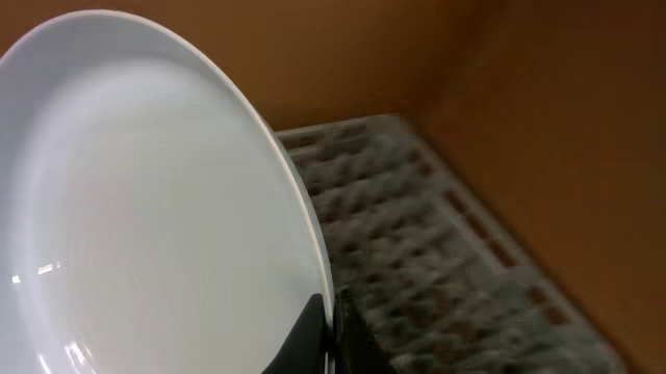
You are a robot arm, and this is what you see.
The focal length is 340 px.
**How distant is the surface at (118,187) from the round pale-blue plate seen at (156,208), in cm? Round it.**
about 2 cm

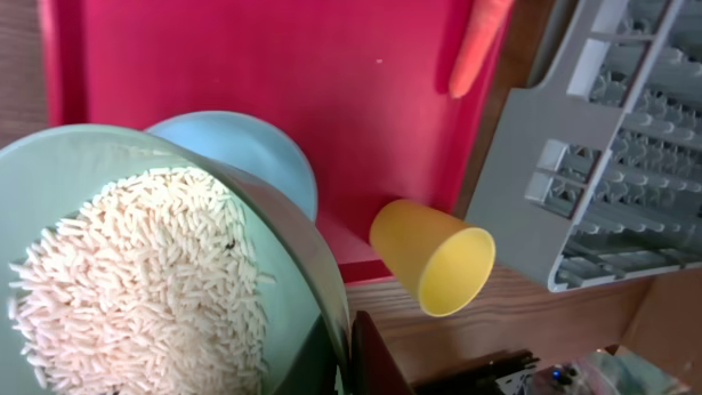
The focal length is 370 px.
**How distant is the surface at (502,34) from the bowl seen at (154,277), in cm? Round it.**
about 31 cm

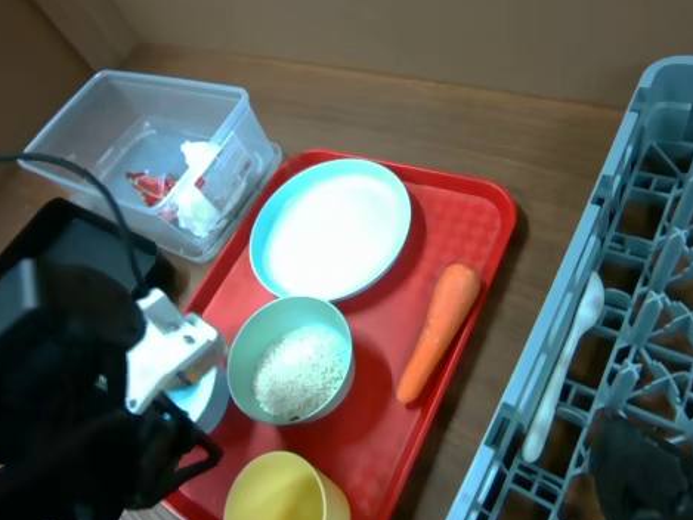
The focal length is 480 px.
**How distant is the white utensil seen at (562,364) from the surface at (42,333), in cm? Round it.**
about 33 cm

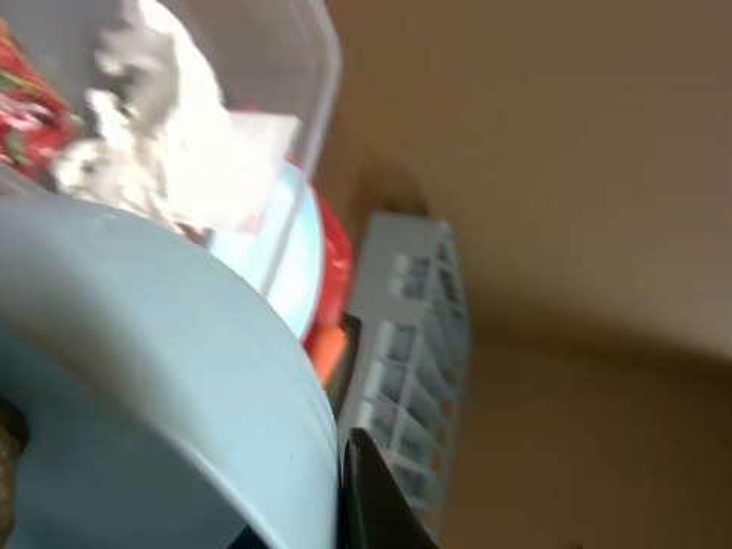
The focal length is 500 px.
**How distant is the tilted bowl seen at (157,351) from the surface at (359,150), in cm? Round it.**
about 60 cm

